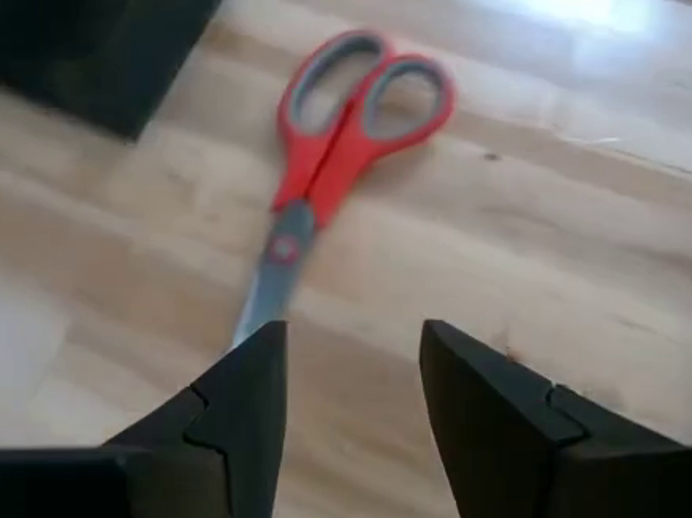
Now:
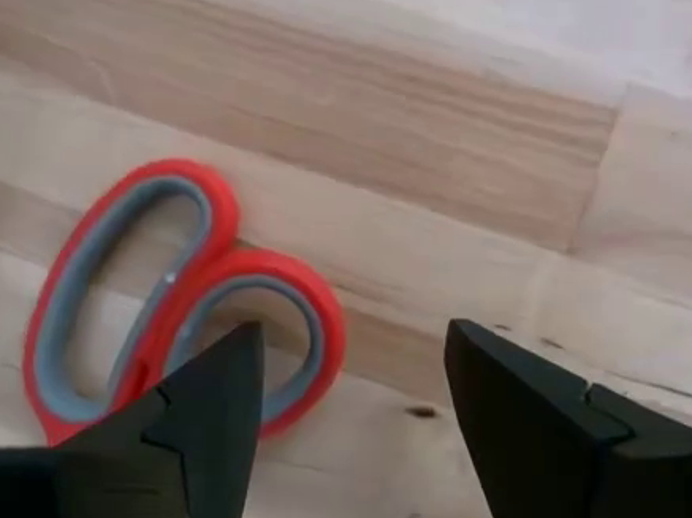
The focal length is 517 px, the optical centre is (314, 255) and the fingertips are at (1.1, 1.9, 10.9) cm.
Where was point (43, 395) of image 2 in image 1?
[289, 122]
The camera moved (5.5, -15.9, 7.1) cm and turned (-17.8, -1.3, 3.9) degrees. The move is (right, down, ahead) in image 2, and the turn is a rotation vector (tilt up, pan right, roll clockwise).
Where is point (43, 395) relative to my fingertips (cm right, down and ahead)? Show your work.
In image 1: (289, 122)
Lens distortion: small
Corrected for the turn = (289, 122) rotated by (17.8, 1.3, -3.9) degrees = (282, -68)
Parallax in y = -68 - 395 = -463 px
Pixels from centre = -68 - 255 = -323 px
Depth = (focal length · move down - pixels from centre · move ahead) / parallax = (517 · (-15.9) - (-323) · 7.1) / (-463) = (-8220.3 - (-2293.3)) / (-463) = -5927 / (-463) = 12.8 cm
Right of the camera = (x - centre x) · depth / focal length = (43 - 314) · 12.8 / 517 = -6.7 cm
Down from the camera = (y - centre y) · depth / focal length = (395 - 255) · 12.8 / 517 = 3.5 cm
Offset = (right, down, depth) - fingertips = (-6.7, 3.5, 12.8) - (1.1, 1.9, 10.9) = (-7.8, 1.6, 1.9) cm
If I closed now, would that point be between the fingertips? no
